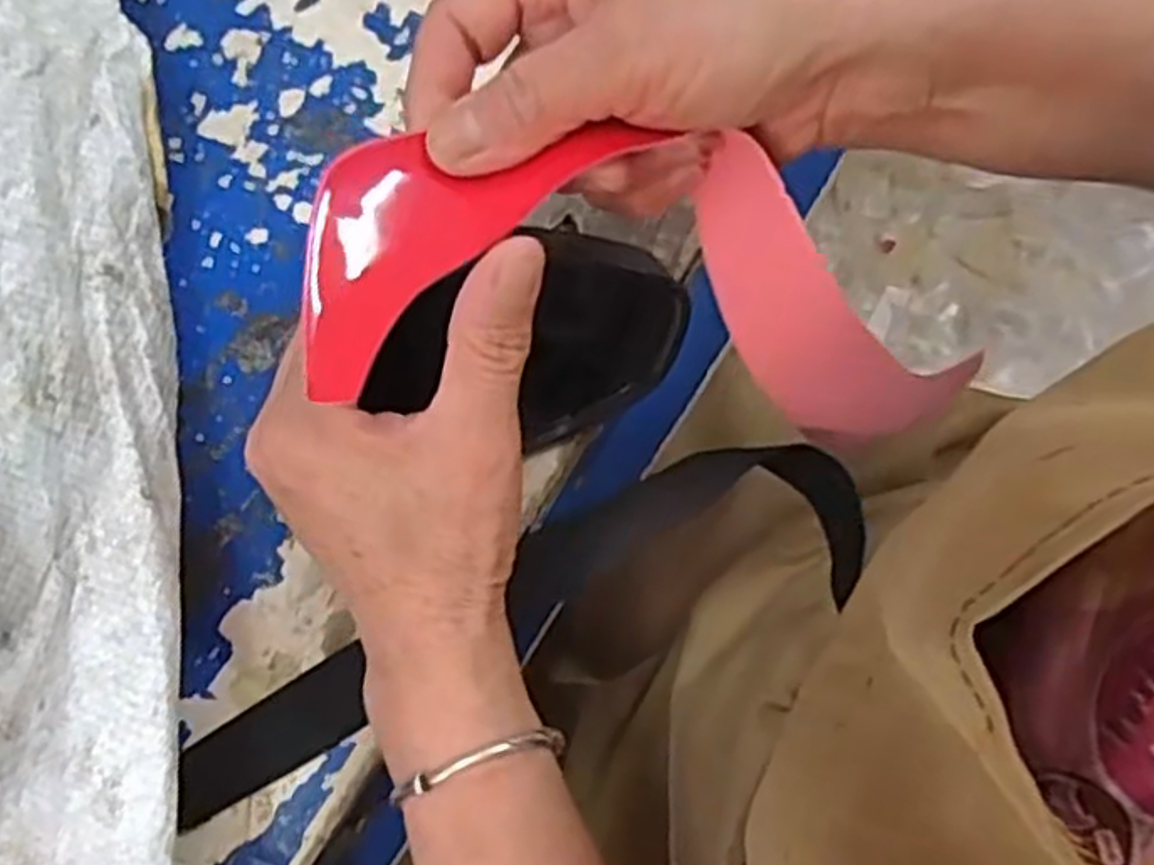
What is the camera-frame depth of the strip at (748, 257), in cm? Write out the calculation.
Edges: (302, 314), (979, 359)
True span across the line of sight ~ 19.2 cm
Span in pixels = sqrt((979 - 302)**2 + (359 - 314)**2) = 678 px
Focal length ~ 1040 px
Distance from the camera = focal length * true span / span in pixels = 1040 * 19.2 / 678 = 29.5 cm
